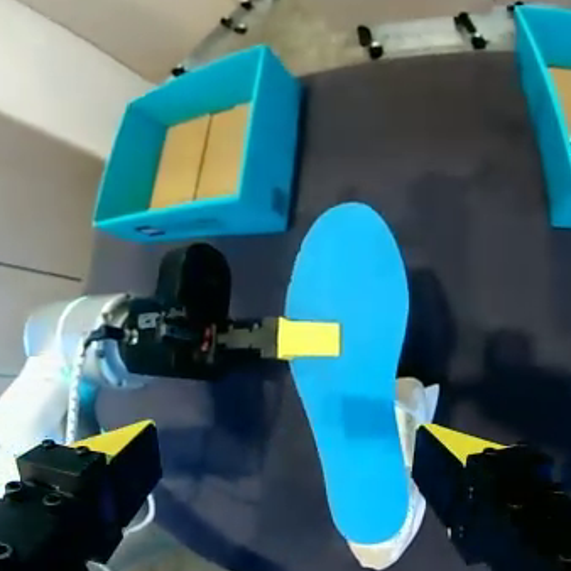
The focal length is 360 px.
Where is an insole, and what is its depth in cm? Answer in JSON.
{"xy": [348, 279], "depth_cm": 24.5}
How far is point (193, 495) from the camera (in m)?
0.595
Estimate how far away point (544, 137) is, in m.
0.351
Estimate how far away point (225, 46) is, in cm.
191.9
